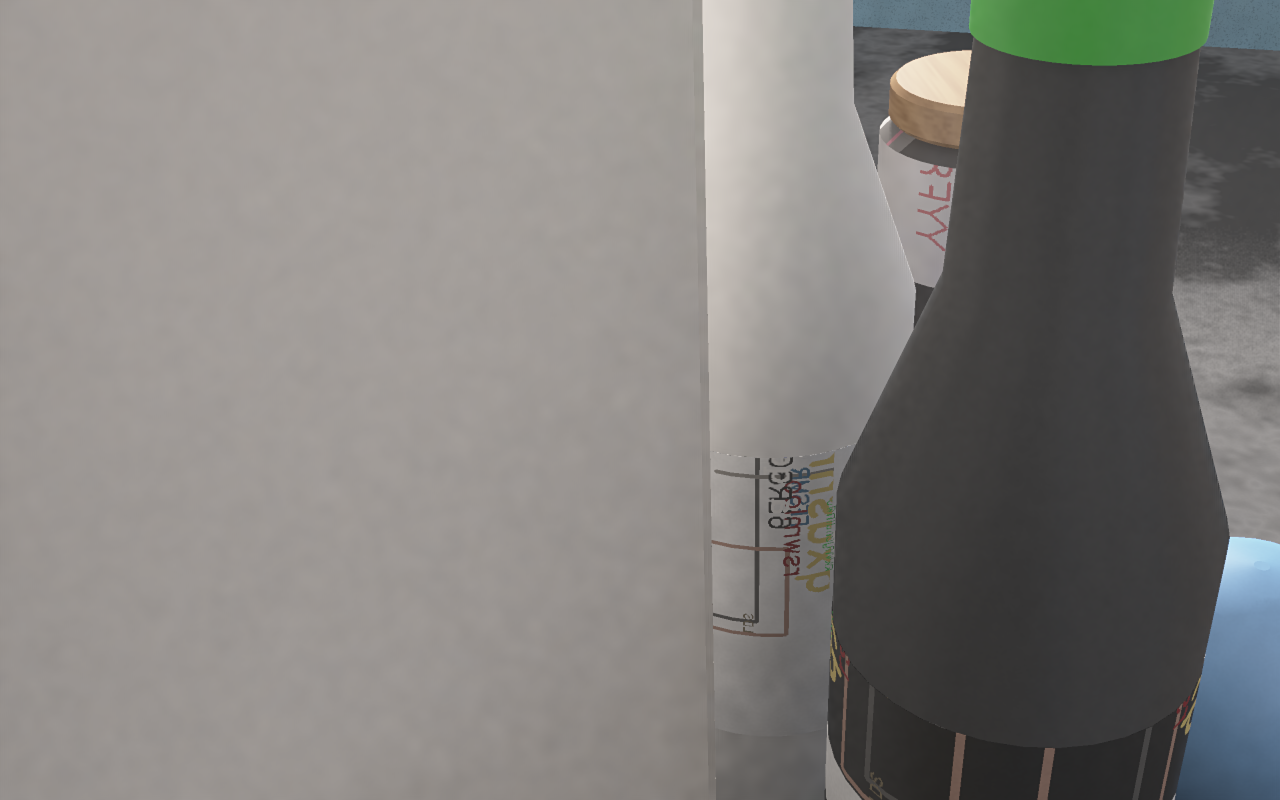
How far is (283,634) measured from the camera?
189mm

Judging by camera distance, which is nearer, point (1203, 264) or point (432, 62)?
point (432, 62)

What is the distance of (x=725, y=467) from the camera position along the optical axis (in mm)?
284

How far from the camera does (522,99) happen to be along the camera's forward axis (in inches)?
6.94

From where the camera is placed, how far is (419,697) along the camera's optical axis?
0.682 ft

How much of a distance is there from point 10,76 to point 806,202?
15.4cm

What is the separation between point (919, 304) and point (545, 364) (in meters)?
0.334

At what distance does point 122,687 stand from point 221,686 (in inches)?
0.52

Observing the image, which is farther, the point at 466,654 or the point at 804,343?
the point at 804,343

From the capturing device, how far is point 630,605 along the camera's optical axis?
0.742 feet

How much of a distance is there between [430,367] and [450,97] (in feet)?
0.116

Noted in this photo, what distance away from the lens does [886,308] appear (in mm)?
276

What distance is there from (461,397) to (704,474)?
0.171 ft

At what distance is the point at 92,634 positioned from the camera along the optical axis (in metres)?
0.172

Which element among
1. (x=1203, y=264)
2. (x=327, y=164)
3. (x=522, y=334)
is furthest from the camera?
(x=1203, y=264)

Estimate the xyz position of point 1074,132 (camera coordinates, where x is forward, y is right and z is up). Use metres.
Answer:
(0.178, 0.055, 0.034)

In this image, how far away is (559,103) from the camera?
18.0cm

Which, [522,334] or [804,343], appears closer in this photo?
[522,334]

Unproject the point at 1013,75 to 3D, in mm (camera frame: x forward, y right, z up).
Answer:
(180, 47, 41)

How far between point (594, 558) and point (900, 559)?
46 millimetres

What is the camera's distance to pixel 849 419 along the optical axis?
28.0 cm

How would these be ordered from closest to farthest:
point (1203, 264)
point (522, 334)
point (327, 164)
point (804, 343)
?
point (327, 164)
point (522, 334)
point (804, 343)
point (1203, 264)

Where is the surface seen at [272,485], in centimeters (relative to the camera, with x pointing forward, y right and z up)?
(17.8, -4.6, -1.1)
